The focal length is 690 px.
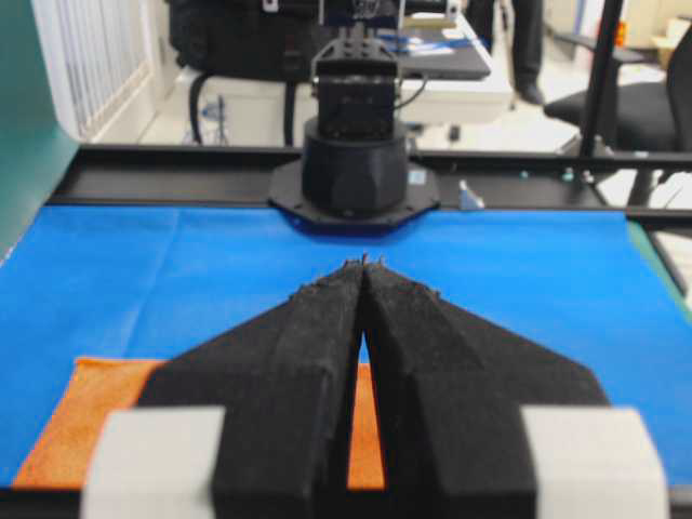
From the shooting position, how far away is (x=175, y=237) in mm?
777

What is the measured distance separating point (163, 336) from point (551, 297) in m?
0.371

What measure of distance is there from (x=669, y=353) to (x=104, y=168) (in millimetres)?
733

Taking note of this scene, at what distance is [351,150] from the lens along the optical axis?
0.729 metres

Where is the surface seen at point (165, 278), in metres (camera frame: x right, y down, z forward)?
(-0.173, 0.025, 0.703)

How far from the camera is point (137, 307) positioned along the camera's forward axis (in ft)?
2.162

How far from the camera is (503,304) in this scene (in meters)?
0.659

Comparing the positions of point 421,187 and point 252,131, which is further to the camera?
point 252,131

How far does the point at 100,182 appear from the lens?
906 mm

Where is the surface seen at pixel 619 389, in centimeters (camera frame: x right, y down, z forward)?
(23.3, 11.1, 56.0)

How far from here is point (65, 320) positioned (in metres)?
0.642

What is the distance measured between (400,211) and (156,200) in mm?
306

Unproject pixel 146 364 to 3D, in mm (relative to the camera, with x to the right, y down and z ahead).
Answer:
(-160, 94, 580)

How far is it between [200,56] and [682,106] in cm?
116.4

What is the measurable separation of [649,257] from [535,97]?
9.143 feet

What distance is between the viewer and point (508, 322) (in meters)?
0.633

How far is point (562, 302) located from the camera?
2.178ft

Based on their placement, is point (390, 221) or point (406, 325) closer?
point (406, 325)

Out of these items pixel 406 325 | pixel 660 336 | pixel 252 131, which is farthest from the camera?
pixel 252 131

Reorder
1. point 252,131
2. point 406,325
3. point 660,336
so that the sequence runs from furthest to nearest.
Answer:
point 252,131, point 660,336, point 406,325

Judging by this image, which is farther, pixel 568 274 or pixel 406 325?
pixel 568 274

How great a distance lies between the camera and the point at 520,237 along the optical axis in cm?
77.3

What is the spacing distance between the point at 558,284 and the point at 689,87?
1260 millimetres
